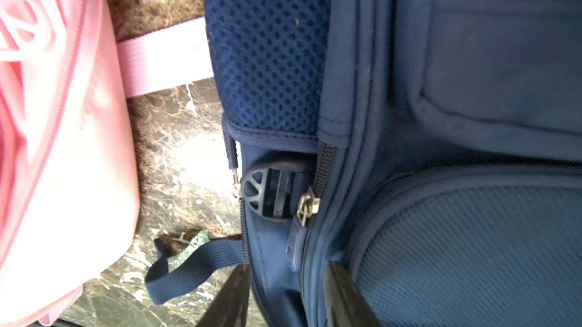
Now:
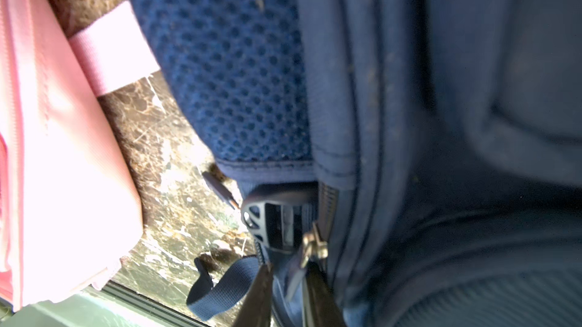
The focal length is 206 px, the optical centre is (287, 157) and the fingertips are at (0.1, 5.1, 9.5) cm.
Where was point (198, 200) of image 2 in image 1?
[208, 202]
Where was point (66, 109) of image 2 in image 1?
[104, 106]
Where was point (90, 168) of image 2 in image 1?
[109, 165]
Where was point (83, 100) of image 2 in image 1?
[119, 99]
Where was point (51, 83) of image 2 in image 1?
[100, 81]
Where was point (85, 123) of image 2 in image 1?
[116, 121]
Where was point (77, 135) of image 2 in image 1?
[107, 132]
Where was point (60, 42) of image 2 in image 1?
[112, 47]
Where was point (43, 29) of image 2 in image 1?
[104, 34]
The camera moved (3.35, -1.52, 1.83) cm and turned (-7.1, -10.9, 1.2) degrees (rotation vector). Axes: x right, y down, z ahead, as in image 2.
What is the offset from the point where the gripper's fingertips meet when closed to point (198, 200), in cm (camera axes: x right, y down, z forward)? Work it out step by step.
In image 1: (208, 202)
Lens distortion: small
Without the rotation = (208, 202) rotated by (7.1, 10.9, -1.2) degrees = (252, 175)
Shift in x = 252 - 198 = 54 px
Pixels from centre = 252 - 287 = -35 px
Depth = (focal length × move right - pixels from centre × move ahead) / shift = (206 × 3.35 - (-35) × 1.83) / 54 = (690.1 - (-64.05)) / 54 = 754.15 / 54 = 14.0 cm
Right of the camera ≈ -6.1 cm
Down from the camera ≈ 2.7 cm
From the fingertips = (right, down, depth) - fingertips = (-6.1, 2.7, 14.0) - (0.1, 5.1, 9.5) = (-6.2, -2.4, 4.5) cm
Is that point where the fingertips would close? no
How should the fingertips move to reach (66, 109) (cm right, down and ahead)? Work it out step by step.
In image 1: (104, 106)
Lens distortion: small
Without the rotation = (104, 106) rotated by (7.1, 10.9, -1.2) degrees = (159, 90)
Shift in x = 159 - 66 = 93 px
Pixels from centre = 159 - 287 = -128 px
Depth = (focal length × move right - pixels from centre × move ahead) / shift = (206 × 3.35 - (-128) × 1.83) / 93 = (690.1 - (-234.24)) / 93 = 924.34 / 93 = 9.9 cm
Right of the camera = (x - centre x) × depth / focal length = (66 - 287) × 9.9 / 206 = -10.6 cm
Down from the camera = (y - centre y) × depth / focal length = (109 - 157) × 9.9 / 206 = -2.3 cm
From the fingertips = (right, down, depth) - fingertips = (-10.6, -2.3, 9.9) - (0.1, 5.1, 9.5) = (-10.7, -7.4, 0.4) cm
Is that point where the fingertips would close? no
